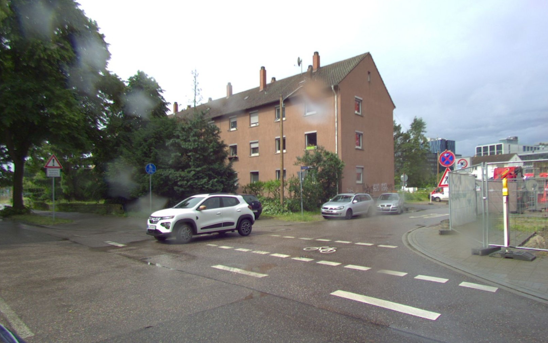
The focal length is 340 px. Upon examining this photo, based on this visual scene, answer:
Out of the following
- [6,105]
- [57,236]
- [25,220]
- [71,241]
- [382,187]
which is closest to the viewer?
[71,241]

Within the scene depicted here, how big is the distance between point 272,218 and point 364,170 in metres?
11.7

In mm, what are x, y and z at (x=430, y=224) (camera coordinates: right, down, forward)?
(6586, 2181, 13840)

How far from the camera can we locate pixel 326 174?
75.3 ft

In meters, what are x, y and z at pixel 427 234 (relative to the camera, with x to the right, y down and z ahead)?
(4.98, 1.97, 10.67)

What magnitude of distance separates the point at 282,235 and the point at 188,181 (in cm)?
1136

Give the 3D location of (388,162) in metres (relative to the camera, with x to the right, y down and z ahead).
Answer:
(10.60, -0.85, 30.86)

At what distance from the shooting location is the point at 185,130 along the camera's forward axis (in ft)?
75.8

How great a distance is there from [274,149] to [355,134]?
7386mm

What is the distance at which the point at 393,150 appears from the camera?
31734mm

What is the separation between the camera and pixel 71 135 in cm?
2465

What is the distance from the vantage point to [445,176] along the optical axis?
12.9 metres

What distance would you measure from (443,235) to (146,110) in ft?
92.3

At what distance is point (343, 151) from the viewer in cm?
2534

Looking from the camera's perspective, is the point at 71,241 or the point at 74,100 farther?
the point at 74,100

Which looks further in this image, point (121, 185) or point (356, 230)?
point (121, 185)

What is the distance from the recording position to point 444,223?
1432 cm

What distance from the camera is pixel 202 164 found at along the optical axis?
22.9 metres

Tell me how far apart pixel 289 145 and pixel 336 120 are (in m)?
5.07

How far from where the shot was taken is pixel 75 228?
51.0ft

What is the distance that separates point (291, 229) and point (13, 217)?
62.4ft

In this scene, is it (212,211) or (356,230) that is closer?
(212,211)

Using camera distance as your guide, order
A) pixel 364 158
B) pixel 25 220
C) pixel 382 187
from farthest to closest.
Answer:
pixel 382 187, pixel 364 158, pixel 25 220
